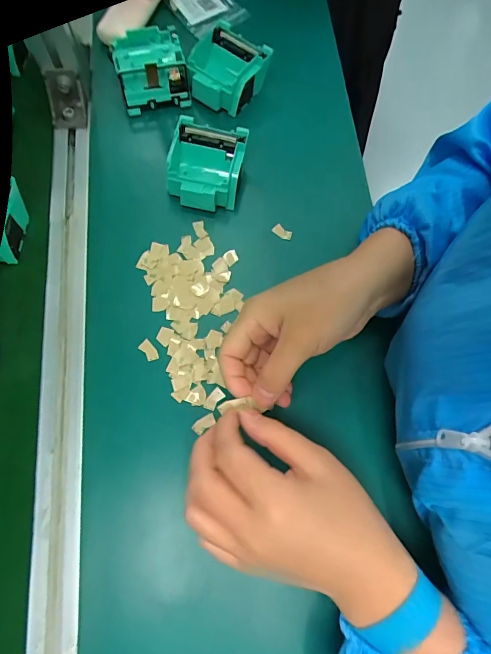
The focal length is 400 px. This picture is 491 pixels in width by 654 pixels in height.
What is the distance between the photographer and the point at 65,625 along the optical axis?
0.298 metres

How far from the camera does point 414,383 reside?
26.9 cm

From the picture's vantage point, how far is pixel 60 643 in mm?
295

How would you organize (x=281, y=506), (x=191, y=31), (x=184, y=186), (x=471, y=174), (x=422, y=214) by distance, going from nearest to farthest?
(x=281, y=506)
(x=422, y=214)
(x=471, y=174)
(x=184, y=186)
(x=191, y=31)

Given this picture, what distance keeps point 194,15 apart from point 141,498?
52.9cm

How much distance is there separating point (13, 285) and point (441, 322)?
1.230ft

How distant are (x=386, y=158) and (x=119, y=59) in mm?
971

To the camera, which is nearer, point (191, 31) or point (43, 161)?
point (43, 161)

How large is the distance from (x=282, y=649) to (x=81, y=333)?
0.314 metres

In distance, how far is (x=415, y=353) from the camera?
27.2 centimetres

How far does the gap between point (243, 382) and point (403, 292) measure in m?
0.147

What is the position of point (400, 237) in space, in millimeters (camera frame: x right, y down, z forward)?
(114, -66, 292)

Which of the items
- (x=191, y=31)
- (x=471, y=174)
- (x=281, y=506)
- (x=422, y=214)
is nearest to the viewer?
(x=281, y=506)

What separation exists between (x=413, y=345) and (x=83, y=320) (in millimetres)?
281

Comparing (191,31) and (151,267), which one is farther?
(191,31)

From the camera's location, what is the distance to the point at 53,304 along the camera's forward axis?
1.218 ft

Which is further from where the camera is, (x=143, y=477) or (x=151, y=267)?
(x=151, y=267)

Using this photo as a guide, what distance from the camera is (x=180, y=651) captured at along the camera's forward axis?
0.307m

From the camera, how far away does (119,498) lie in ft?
1.090

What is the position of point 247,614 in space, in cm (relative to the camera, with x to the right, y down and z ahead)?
(0.1, 23.6, 32.5)

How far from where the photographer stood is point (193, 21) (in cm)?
46.9

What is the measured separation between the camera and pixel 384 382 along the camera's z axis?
35.7 centimetres

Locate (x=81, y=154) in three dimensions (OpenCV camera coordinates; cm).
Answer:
(-17.7, -18.7, 42.7)
